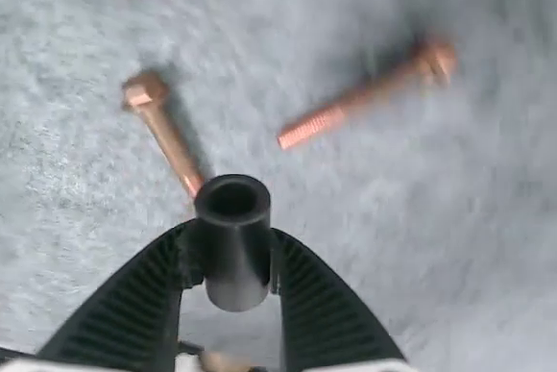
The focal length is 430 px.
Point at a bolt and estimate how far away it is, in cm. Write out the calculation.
Pixel: (433, 64)
Opposite edges: (294, 122), (454, 55)
Apparent span = √((454 - 294)² + (122 - 55)²) = 173 px
Real span ≈ 6.6 cm
Distance = focal length · real span / apparent span = 430 · 6.6 / 173 = 16.4 cm
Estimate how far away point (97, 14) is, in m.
0.17
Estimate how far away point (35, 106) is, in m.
0.19
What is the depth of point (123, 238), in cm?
22.5
